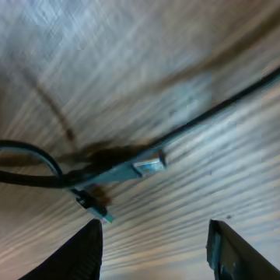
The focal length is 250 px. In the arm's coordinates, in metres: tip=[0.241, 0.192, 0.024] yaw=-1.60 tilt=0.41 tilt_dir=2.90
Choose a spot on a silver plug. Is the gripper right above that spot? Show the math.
Silver plug: at (147, 166)
Spot straight below the gripper: (166, 161)
Error right in the picture ≈ -0.009 m
Error up in the picture ≈ -0.003 m
Picture right, in the arm's axes = (cos(yaw), sin(yaw)) = (cos(-1.60), sin(-1.60)) = (-0.029, -1.000)
Picture up, in the arm's axes = (-sin(yaw), cos(yaw)) = (1.000, -0.029)
Move = error right × picture right + error up × picture up = -0.009 × (-0.029, -1.000) + (-0.003) × (1.000, -0.029) = (-0.003, 0.009) m
Target = tip + move = (0.241, 0.192) + (-0.003, 0.009) = (0.238, 0.201) m
Length of the move = √((-0.003)² + 0.009²) = 0.009 m
Lined up (within 0.02 m)? 0.009 < 0.02, so yes
